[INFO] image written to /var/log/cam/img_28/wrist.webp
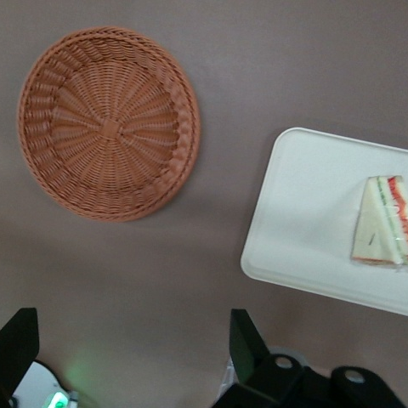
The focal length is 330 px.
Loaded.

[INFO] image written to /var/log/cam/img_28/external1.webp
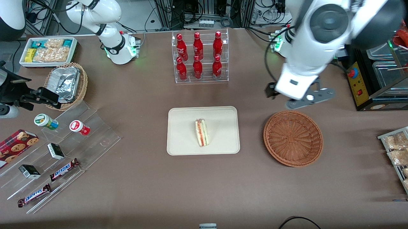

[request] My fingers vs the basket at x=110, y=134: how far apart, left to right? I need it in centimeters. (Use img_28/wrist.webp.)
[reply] left by 7.0
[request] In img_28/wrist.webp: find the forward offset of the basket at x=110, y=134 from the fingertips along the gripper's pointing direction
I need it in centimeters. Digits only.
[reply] 41.1
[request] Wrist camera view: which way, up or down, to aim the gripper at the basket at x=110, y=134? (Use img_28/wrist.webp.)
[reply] up
